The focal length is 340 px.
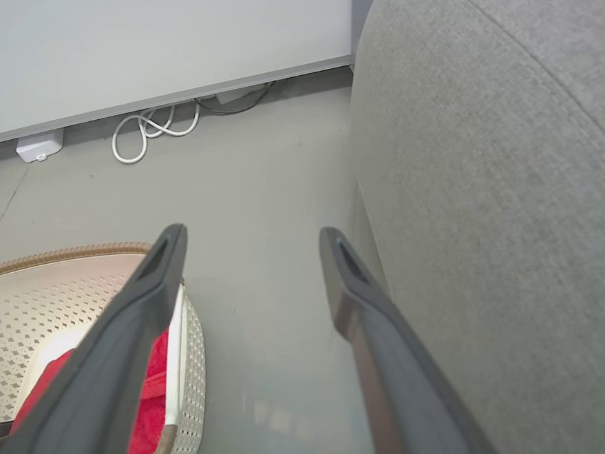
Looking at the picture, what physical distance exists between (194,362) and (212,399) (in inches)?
4.49

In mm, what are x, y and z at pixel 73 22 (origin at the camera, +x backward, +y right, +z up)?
(-496, -378, 341)

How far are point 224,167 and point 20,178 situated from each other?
47.0cm

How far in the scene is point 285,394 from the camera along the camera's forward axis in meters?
0.402

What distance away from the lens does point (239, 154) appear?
63.5 centimetres

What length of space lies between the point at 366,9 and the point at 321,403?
1.990ft

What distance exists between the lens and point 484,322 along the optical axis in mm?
166

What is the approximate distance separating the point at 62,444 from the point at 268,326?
0.411 m

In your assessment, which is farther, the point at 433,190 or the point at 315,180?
the point at 315,180

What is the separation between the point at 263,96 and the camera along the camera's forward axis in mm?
724

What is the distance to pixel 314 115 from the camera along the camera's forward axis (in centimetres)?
68.1

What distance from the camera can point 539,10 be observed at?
0.166 metres

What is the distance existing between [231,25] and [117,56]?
0.214 meters

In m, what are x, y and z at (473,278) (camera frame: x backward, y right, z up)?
(-0.173, 0.081, -0.025)

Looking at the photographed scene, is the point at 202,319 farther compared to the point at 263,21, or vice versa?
the point at 263,21

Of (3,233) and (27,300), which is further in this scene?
(3,233)

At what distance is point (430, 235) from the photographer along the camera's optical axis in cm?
21.3

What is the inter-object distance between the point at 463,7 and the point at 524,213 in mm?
131

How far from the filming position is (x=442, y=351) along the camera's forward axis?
213 mm

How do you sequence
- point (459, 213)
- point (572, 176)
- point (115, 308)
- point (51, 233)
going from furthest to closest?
1. point (51, 233)
2. point (459, 213)
3. point (572, 176)
4. point (115, 308)

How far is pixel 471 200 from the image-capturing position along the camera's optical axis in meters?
0.173

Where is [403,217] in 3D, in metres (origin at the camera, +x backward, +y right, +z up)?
(-0.254, 0.072, 0.007)

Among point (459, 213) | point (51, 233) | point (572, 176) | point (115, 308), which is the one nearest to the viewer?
point (115, 308)
